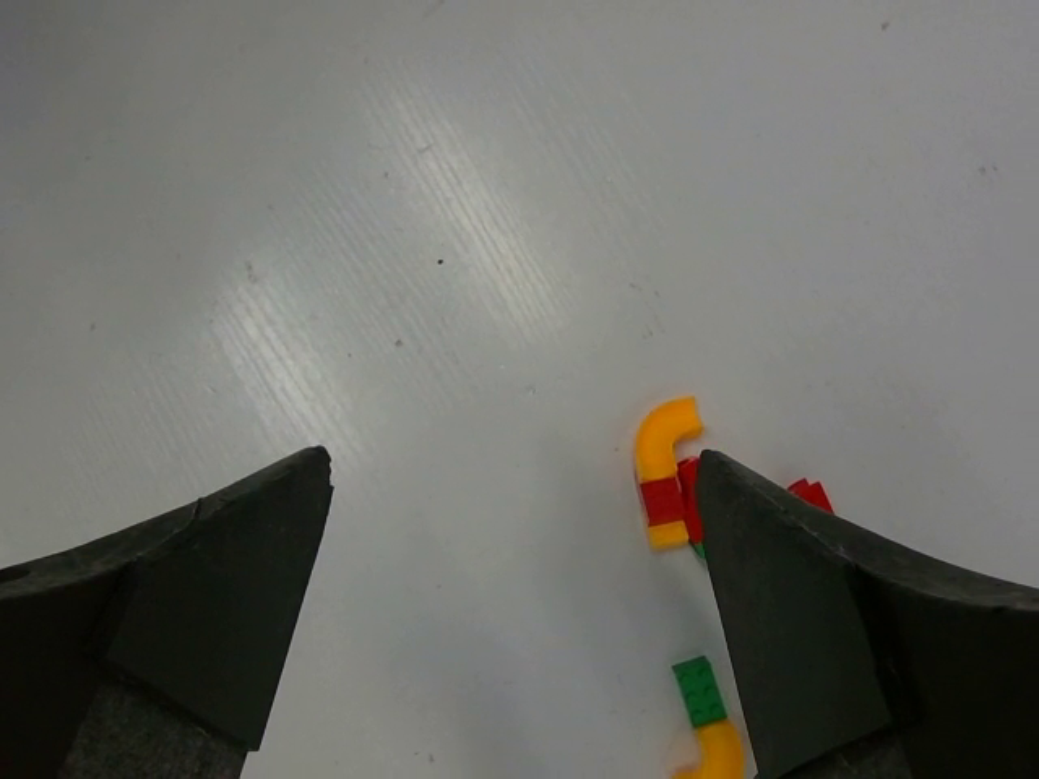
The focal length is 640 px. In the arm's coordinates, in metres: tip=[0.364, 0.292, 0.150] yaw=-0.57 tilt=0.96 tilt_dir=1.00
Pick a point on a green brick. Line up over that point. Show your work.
Green brick: at (694, 674)
Going straight down, the gripper lands at: (526, 451)
Error right in the picture ≈ 0.072 m
Error up in the picture ≈ -0.095 m
Picture right, in the arm's axes = (cos(yaw), sin(yaw)) = (cos(-0.57), sin(-0.57)) = (0.842, -0.540)
Picture up, in the arm's axes = (-sin(yaw), cos(yaw)) = (0.540, 0.842)
Move = error right · picture right + error up · picture up = 0.072 · (0.842, -0.540) + (-0.095) · (0.540, 0.842) = (0.009, -0.119) m
New position = tip + move = (0.364, 0.292) + (0.009, -0.119) = (0.373, 0.173) m
Distance to move = √(0.009² + (-0.119)²) = 0.119 m
Lined up before the move (within 0.02 m)? 0.119 ≥ 0.02, so no
